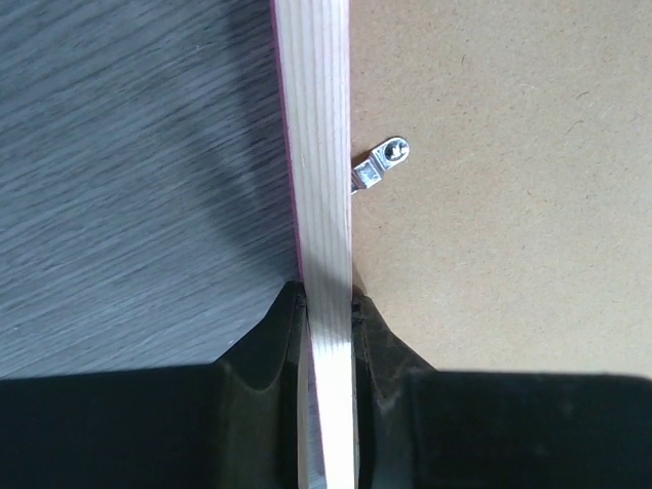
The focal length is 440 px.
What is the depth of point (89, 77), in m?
0.101
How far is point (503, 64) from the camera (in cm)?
11.7
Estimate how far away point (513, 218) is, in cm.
15.0
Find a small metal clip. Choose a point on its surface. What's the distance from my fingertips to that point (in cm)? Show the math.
Where the fingertips would meet: at (334, 302), depth ≈ 14.9 cm
Small metal clip: at (387, 154), depth ≈ 12.9 cm
Ahead = object depth - fingertip depth = 12.9 - 14.9 = -2.0 cm
Right of the fingertips ≈ 1.6 cm
Down from the fingertips ≈ -4.5 cm
Distance = sqrt(ahead^2 + right^2 + down^2) = sqrt((-2.0)^2 + 1.6^2 + (-4.5)^2) = 5.2 cm
